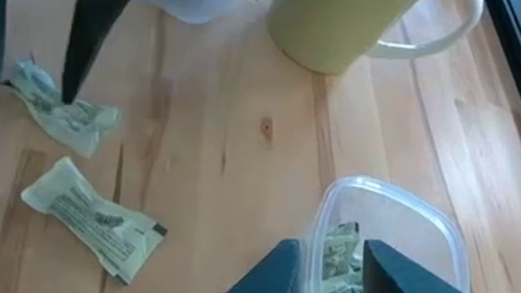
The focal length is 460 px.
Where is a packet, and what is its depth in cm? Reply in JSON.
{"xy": [119, 232], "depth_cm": 21.1}
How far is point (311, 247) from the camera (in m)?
0.202
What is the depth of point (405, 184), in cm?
32.0
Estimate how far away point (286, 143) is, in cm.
28.9
